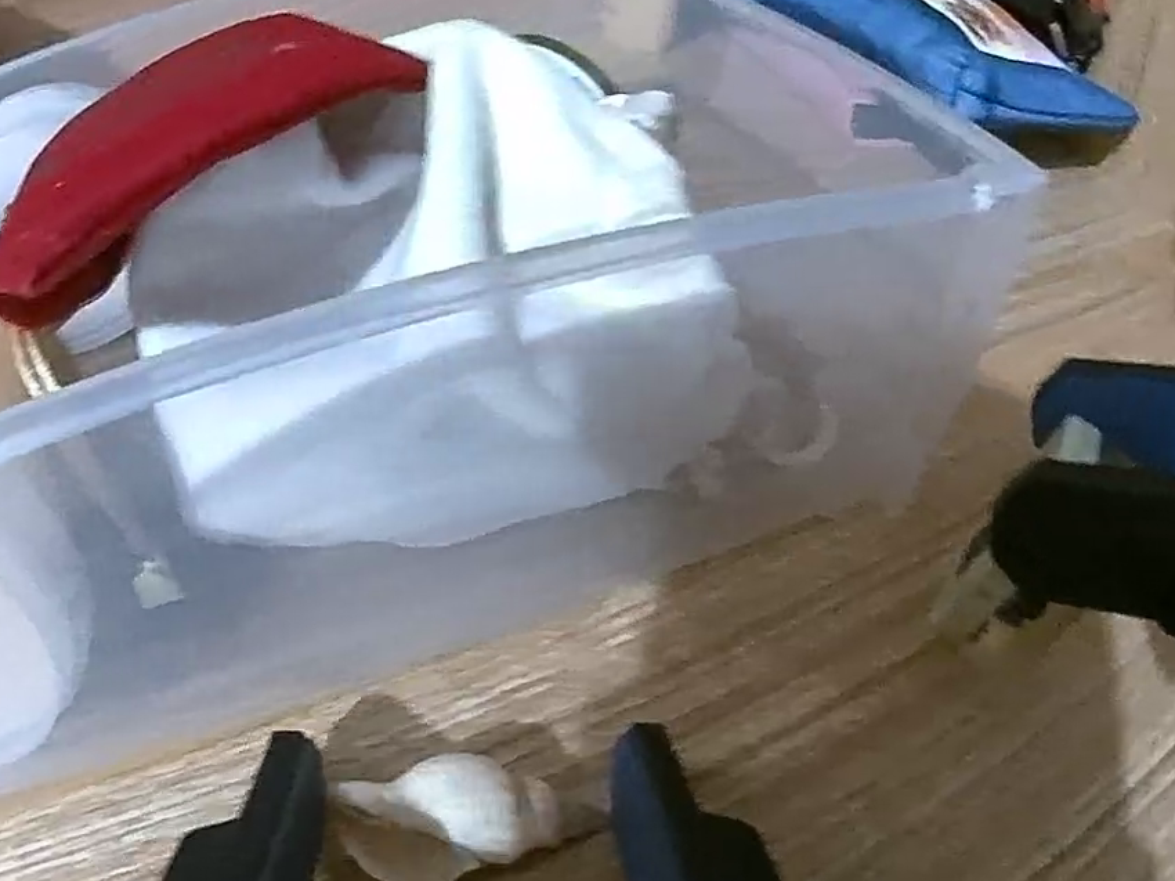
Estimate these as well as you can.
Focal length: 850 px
**Question:** Which way should I push the white cloth pouch located at (473,310) to get it closer to the blue zip pouch located at (901,20): right or left, from the camera's view?
**Answer:** Right.

**Question:** Which sideways nudge to the blue zip pouch located at (901,20) is the risky one with the white cloth pouch located at (473,310) nearby, right or left from the camera's view?
**Answer:** Left.

**Question:** If a fog effect that thickens with distance were added to this image, which of the blue zip pouch located at (901,20) or the white cloth pouch located at (473,310) would look more washed out?
**Answer:** The blue zip pouch.

